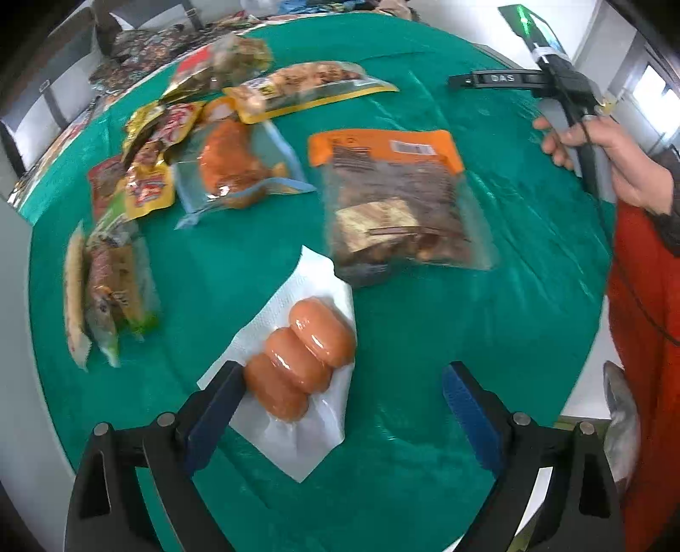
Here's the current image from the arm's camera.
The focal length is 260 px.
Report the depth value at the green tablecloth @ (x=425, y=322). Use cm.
12.9 cm.

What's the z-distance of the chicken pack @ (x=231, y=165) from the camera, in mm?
142 mm.

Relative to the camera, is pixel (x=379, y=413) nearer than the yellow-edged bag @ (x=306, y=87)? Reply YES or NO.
YES.

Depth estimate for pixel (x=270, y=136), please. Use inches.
6.4 in.

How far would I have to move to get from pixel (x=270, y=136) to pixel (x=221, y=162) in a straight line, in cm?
4.6 cm.

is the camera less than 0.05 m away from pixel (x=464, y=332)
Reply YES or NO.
NO.

